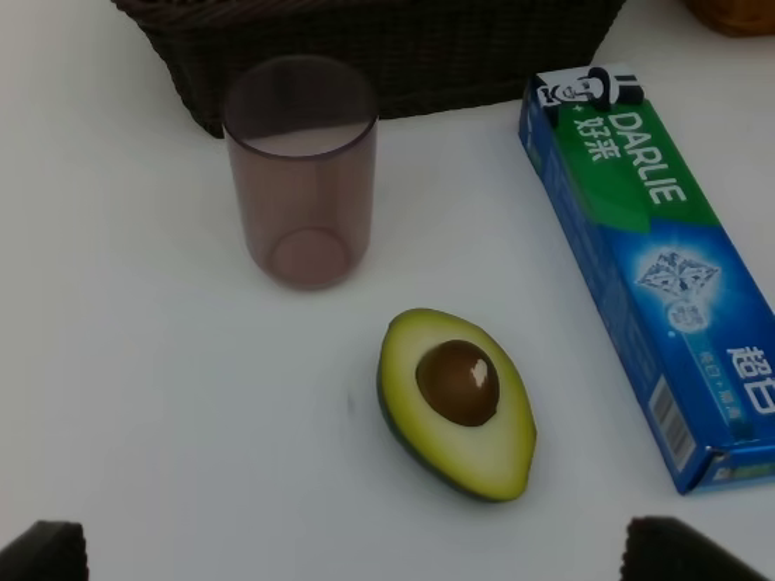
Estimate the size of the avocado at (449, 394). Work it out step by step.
Physical span ≈ 8.2 cm
Opposite edges: (388, 332), (528, 473)
Span in pixels = √((528 − 388)² + (473 − 332)²) = 199 px
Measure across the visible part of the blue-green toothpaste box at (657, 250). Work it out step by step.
Physical span ≈ 22.8 cm
Opposite edges: (577, 69), (760, 480)
Span in pixels = √((760 − 577)² + (480 − 69)²) = 450 px
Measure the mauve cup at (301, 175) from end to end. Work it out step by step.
Physical span ≈ 10.9 cm
Opposite edges: (301, 56), (301, 288)
Span in pixels = 288 − 56 = 232 px
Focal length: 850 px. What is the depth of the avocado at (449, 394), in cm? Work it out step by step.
Distance from the camera = focal length × physical span ÷ span in pixels = 850 × 8.2 ÷ 199 = 35.0 cm
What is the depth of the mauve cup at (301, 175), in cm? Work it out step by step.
Distance from the camera = focal length × physical span ÷ span in pixels = 850 × 10.9 ÷ 232 = 39.9 cm
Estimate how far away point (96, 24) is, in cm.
55.5
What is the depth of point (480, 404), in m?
0.349
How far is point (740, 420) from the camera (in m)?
0.341
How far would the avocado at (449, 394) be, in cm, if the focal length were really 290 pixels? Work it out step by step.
Distance from the camera = focal length × physical span ÷ span in pixels = 290 × 8.2 ÷ 199 = 11.9 cm
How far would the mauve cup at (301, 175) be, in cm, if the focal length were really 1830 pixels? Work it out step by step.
Distance from the camera = focal length × physical span ÷ span in pixels = 1830 × 10.9 ÷ 232 = 86.0 cm
